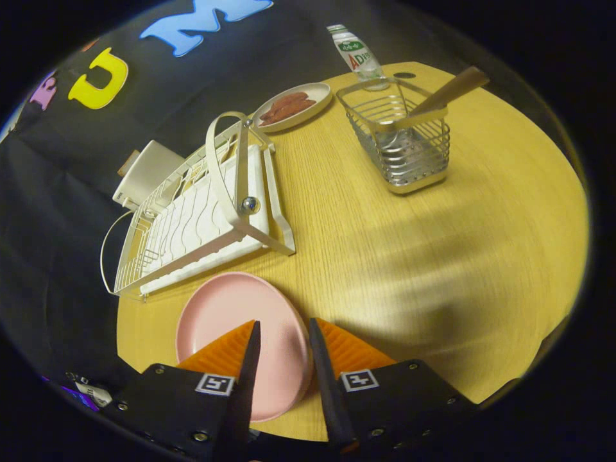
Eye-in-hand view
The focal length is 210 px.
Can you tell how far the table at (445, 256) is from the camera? 15.2 centimeters
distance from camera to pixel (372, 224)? 20.1 centimeters
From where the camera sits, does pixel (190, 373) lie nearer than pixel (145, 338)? Yes
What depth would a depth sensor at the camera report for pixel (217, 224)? 30.9 centimeters
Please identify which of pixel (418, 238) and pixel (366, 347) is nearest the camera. Pixel (366, 347)
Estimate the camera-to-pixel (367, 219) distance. 20.7 centimeters
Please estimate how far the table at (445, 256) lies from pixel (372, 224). 8.0 centimeters
